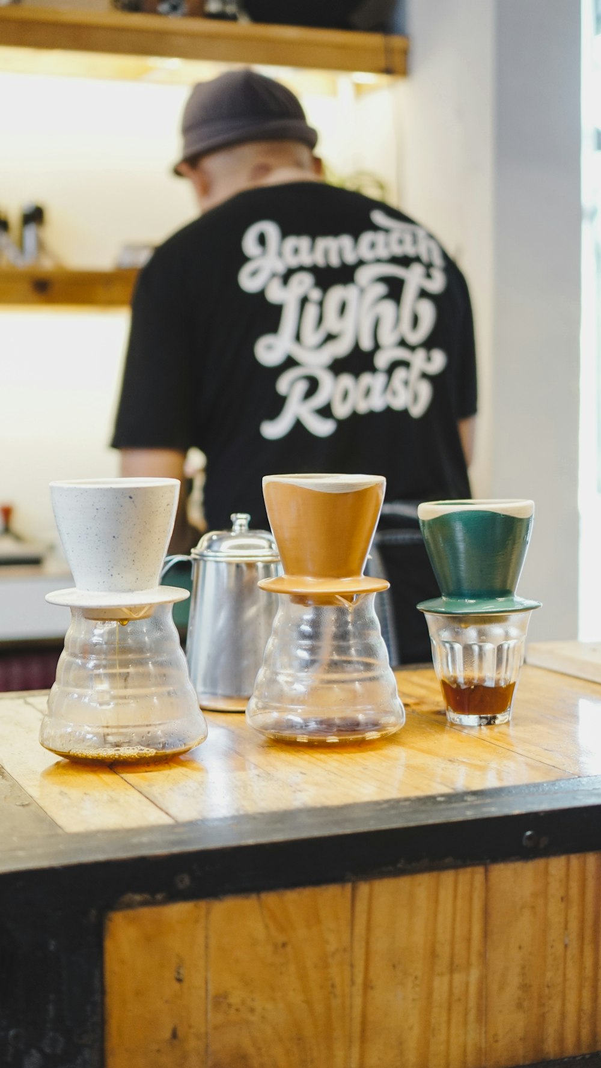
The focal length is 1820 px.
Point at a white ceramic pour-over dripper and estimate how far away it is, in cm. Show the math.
Pixel: (115, 540)
Opposite edges: (114, 604), (116, 478)
Size in pixels = sqrt((116 - 114)**2 + (604 - 478)**2) = 126 px
Real size ~ 9.0 cm
Depth = focal length * real size / size in pixels = 1820 * 9.0 / 126 = 130.0 cm
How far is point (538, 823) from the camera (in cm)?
119.8
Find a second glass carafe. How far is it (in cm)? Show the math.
Pixel: (326, 674)
Opposite edges: (323, 742), (329, 596)
Size in pixels = sqrt((329 - 323)**2 + (742 - 596)**2) = 146 px
Real size ~ 10.8 cm
Depth = focal length * real size / size in pixels = 1820 * 10.8 / 146 = 134.6 cm
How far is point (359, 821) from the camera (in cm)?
116.9
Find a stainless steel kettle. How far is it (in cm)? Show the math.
Pixel: (229, 613)
Opposite edges: (221, 709), (238, 512)
Size in pixels = sqrt((238 - 221)**2 + (709 - 512)**2) = 198 px
Real size ~ 16.2 cm
Depth = focal length * real size / size in pixels = 1820 * 16.2 / 198 = 148.9 cm
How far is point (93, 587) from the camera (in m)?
1.30
